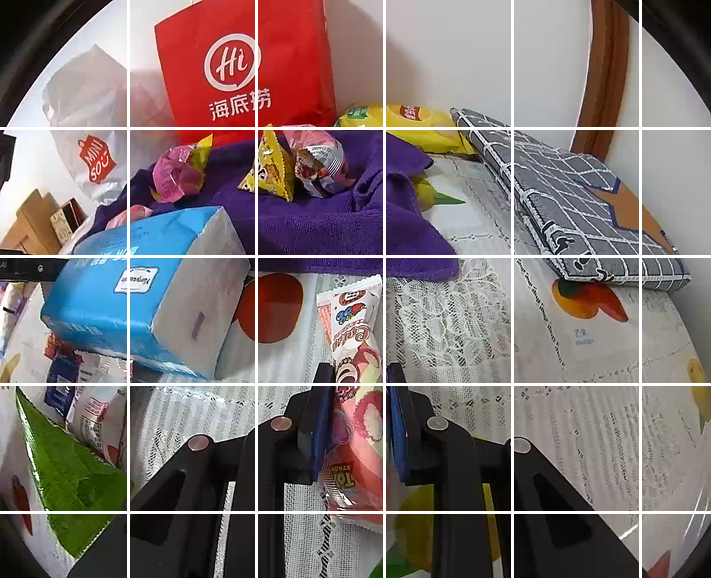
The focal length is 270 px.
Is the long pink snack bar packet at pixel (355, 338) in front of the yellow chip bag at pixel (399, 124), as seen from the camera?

yes

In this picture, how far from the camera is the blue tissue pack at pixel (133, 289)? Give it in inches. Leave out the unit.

3.6

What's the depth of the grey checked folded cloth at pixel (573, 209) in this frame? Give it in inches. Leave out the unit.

7.3

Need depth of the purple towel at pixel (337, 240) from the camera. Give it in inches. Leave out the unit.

6.1

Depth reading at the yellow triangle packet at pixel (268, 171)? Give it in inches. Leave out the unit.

8.2

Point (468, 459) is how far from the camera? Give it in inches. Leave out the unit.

2.4

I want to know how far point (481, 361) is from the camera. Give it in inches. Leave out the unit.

5.0

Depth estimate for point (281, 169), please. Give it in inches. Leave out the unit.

8.0

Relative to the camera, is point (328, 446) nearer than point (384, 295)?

yes

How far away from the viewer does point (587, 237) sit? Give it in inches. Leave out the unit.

6.1

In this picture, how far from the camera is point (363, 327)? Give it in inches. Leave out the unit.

4.7

